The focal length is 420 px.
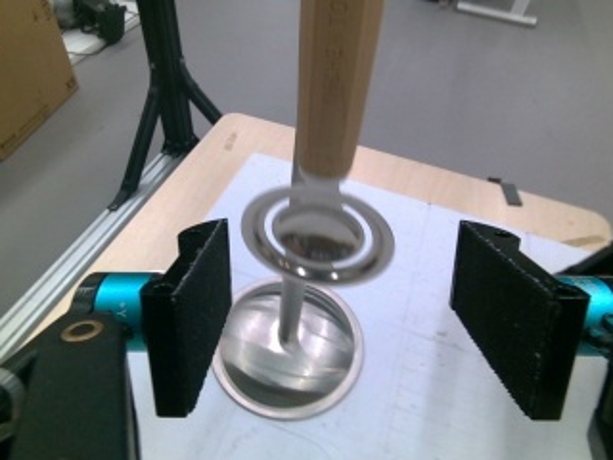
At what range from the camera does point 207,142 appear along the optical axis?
24.38 inches

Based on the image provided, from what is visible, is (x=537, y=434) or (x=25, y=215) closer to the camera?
(x=537, y=434)

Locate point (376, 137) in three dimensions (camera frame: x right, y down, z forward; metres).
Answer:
(0.282, -0.376, 1.681)

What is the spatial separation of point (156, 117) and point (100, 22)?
954 millimetres

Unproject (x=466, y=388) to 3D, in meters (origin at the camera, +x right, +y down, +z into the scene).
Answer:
(0.150, 0.148, 0.390)

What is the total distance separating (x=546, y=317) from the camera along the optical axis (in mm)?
71

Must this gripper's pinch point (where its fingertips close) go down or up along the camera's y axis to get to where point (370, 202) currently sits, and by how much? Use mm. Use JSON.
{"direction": "up", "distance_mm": 42}

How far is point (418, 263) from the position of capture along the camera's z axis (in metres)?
0.482

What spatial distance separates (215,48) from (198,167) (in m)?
1.647

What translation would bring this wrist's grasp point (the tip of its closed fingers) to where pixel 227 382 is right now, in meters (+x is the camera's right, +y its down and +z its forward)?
(-0.081, 0.131, 0.259)

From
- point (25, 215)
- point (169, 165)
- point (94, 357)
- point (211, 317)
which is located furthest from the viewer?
point (169, 165)

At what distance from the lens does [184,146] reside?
147.9 centimetres

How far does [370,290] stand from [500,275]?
1.225ft

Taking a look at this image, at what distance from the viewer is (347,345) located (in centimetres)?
40.2

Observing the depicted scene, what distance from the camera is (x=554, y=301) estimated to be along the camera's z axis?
0.069m

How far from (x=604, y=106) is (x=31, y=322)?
248.3 centimetres

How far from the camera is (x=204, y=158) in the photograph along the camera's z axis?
1.946ft

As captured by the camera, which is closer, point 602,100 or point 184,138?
point 184,138

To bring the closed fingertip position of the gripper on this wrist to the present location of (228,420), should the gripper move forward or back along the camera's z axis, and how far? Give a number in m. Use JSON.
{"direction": "forward", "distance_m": 0.240}

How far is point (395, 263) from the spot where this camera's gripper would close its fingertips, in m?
0.380

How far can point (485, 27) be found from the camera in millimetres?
2505

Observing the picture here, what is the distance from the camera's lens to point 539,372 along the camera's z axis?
0.240 ft

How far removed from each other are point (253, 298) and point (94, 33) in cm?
205.3

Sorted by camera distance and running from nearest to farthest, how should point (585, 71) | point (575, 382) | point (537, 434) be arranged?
1. point (537, 434)
2. point (575, 382)
3. point (585, 71)

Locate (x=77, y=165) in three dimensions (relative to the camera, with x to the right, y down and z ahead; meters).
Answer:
(-0.793, -0.222, 1.417)

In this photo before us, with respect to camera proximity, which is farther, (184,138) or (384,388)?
(184,138)

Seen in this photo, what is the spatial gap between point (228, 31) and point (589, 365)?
217.6 centimetres
